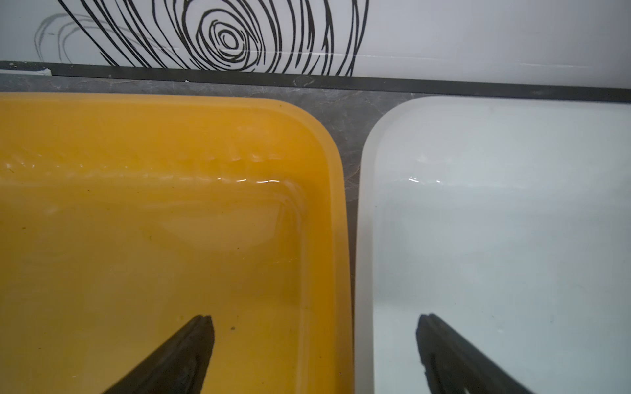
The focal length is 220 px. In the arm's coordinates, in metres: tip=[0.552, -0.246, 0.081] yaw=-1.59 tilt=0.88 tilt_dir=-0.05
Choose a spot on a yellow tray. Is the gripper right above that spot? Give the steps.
Yellow tray: at (174, 208)
Spot straight below the gripper: (310, 314)
Offset right in the image ≈ -0.114 m
Offset up in the image ≈ 0.075 m
Image right, in the arm's axes = (cos(yaw), sin(yaw)) = (cos(-1.59), sin(-1.59)) = (-0.019, -1.000)
Image up, in the arm's axes = (-sin(yaw), cos(yaw)) = (1.000, -0.019)
Move = offset right × image right + offset up × image up = -0.114 × (-0.019, -1.000) + 0.075 × (1.000, -0.019) = (0.077, 0.113) m
Target = tip + move = (0.552, -0.246) + (0.077, 0.113) = (0.629, -0.133) m
Distance to move = √(0.077² + 0.113²) = 0.137 m
Lined up (within 0.02 m)? 0.137 ≥ 0.02, so no
